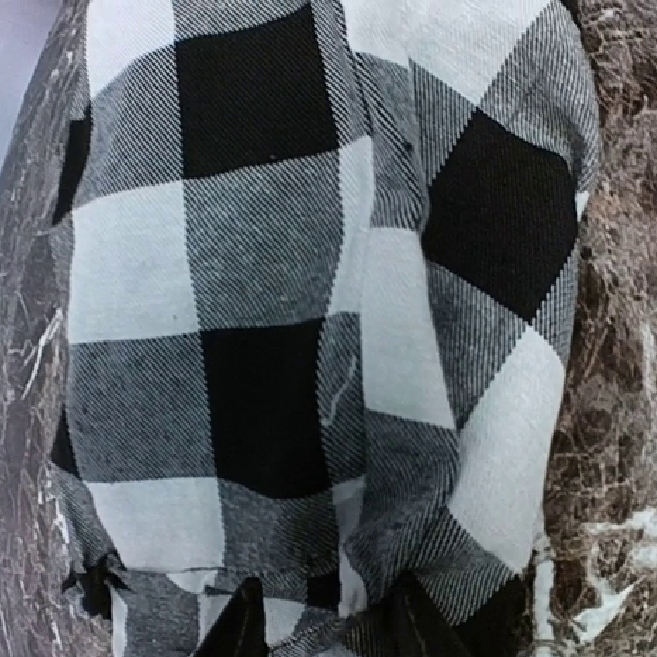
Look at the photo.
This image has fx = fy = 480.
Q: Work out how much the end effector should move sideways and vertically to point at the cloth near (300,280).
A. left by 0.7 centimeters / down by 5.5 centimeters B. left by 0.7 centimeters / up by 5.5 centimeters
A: B.
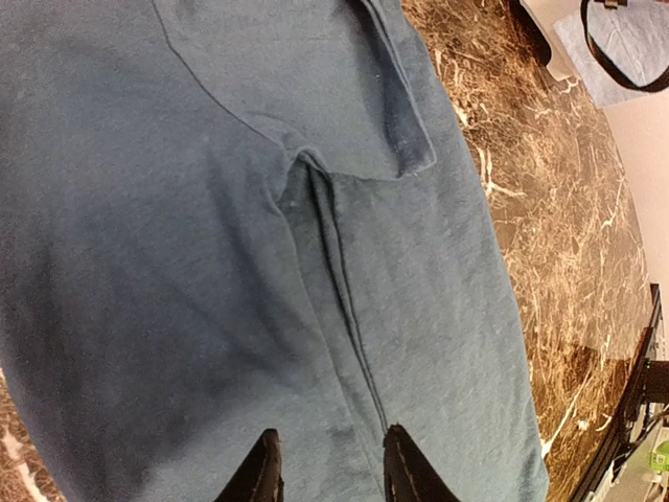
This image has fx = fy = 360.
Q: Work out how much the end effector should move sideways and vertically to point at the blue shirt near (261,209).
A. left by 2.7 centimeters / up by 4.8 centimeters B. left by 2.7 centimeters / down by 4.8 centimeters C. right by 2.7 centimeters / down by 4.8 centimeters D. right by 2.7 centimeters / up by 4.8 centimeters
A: A.
